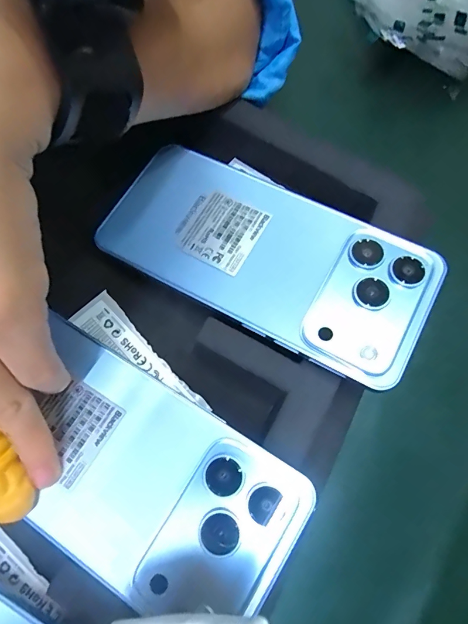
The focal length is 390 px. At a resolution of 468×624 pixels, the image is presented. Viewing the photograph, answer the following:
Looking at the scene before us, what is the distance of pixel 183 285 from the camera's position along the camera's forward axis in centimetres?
19.0

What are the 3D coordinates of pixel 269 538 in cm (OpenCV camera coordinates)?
(1.4, 8.8, 15.0)

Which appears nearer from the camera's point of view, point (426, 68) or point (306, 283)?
point (306, 283)

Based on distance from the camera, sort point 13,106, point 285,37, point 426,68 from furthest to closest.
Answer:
point 426,68 > point 285,37 > point 13,106

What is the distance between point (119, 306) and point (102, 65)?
10.7 cm

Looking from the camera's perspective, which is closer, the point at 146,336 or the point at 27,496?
the point at 27,496

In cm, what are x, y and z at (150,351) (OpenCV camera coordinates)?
(-4.2, 2.0, 19.9)

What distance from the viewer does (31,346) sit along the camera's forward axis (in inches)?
5.05

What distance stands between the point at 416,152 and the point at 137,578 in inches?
14.90

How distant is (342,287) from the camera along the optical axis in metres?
0.184

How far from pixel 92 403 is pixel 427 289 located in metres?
0.159

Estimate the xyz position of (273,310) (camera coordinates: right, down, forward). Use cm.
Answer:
(1.8, 0.0, 18.4)

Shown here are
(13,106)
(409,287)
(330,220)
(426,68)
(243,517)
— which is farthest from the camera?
(426,68)

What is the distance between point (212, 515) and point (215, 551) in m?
0.013

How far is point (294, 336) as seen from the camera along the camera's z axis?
178mm

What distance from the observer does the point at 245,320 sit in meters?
0.182

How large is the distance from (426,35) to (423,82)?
2.9cm

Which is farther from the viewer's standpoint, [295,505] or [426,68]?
[426,68]

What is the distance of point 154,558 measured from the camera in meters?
0.151

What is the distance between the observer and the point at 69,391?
0.174 m

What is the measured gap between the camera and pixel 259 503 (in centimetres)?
15.3

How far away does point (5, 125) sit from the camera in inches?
4.52

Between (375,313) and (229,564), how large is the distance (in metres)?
0.120
